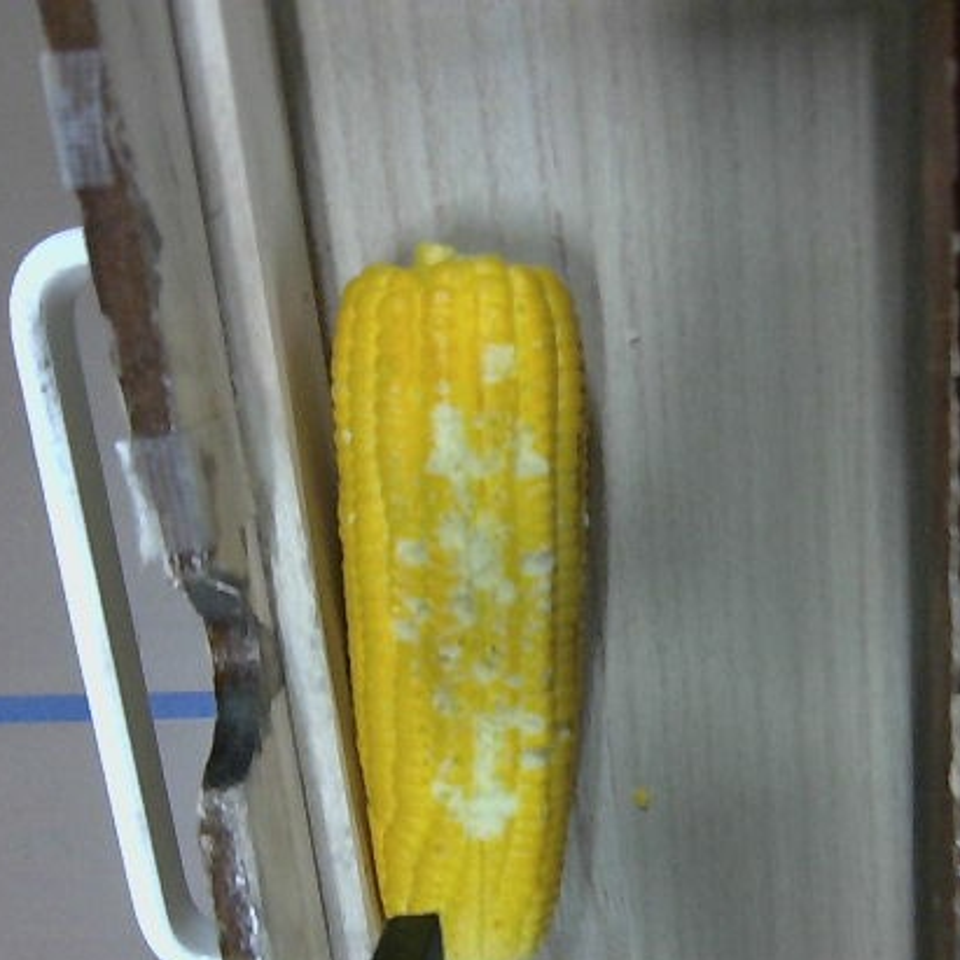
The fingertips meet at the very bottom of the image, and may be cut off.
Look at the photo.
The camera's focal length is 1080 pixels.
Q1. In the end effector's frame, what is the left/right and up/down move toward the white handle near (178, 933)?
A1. 11.2 centimeters to the left, 3.5 centimeters down

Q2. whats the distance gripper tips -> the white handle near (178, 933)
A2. 14.2 centimeters

